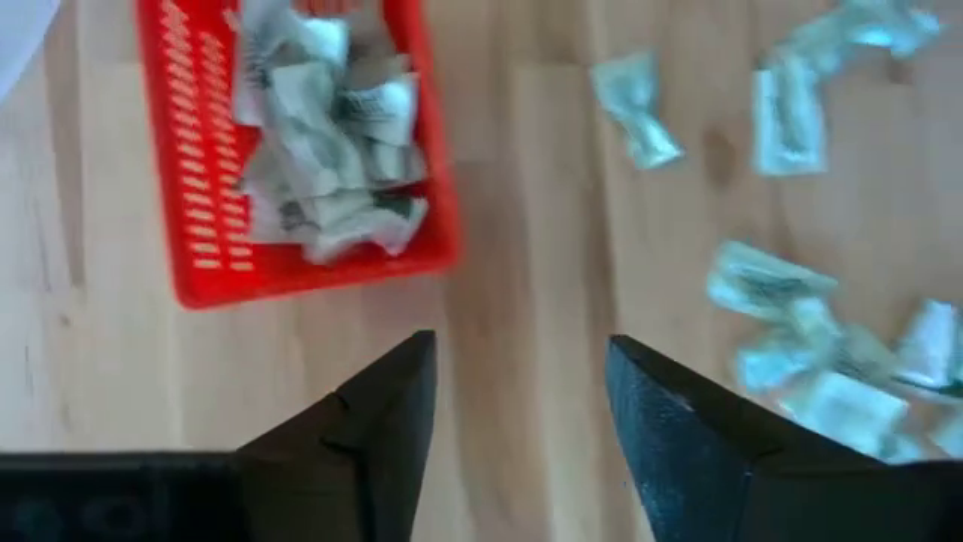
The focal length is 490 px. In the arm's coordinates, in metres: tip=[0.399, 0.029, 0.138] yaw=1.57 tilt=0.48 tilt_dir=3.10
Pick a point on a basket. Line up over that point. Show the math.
Basket: at (229, 270)
Spot straight below the gripper: (502, 348)
Offset right in the image ≈ -0.120 m
Offset up in the image ≈ 0.035 m
Image right, in the arm's axes = (cos(yaw), sin(yaw)) = (cos(1.57), sin(1.57)) = (0.001, 1.000)
Image up, in the arm's axes = (-sin(yaw), cos(yaw)) = (-1.000, 0.001)
Move = offset right × image right + offset up × image up = -0.120 × (0.001, 1.000) + 0.035 × (-1.000, 0.001) = (-0.035, -0.120) m
Target = tip + move = (0.399, 0.029) + (-0.035, -0.120) = (0.364, -0.091) m
Length of the move = √((-0.035)² + (-0.120)²) = 0.125 m
Lined up before the move (within 0.02 m)? 0.125 ≥ 0.02, so no
